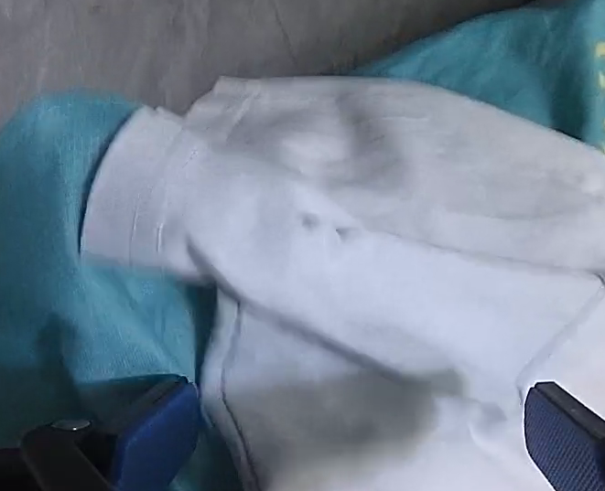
<question>What's farther from the viewpoint: the point at 512,221 or the point at 193,317?</question>
<answer>That's the point at 512,221.</answer>
<question>How far back from the lens is the point at 298,209?</question>
<answer>Around 17 cm.</answer>
<question>Please report the distance between the lens and the point at 348,11.</question>
<answer>The camera is 77 cm from the point at 348,11.</answer>
<question>Which is at a greater distance from the camera, the point at 18,218 or the point at 285,108?</question>
<answer>I think the point at 285,108.</answer>
